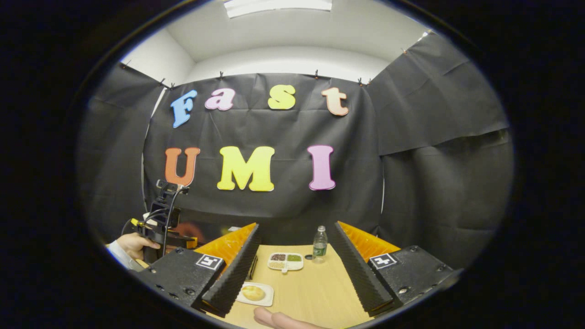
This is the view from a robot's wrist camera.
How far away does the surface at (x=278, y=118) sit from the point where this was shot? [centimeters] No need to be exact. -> Looks like 92 centimeters.
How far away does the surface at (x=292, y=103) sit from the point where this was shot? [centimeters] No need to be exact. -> Looks like 95 centimeters.
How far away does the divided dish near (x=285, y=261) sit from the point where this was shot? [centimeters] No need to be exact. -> Looks like 54 centimeters.
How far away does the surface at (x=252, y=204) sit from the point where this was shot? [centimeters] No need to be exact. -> Looks like 82 centimeters.
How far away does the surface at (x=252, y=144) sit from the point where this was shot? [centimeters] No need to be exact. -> Looks like 89 centimeters.
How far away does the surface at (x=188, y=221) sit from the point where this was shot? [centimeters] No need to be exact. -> Looks like 70 centimeters.
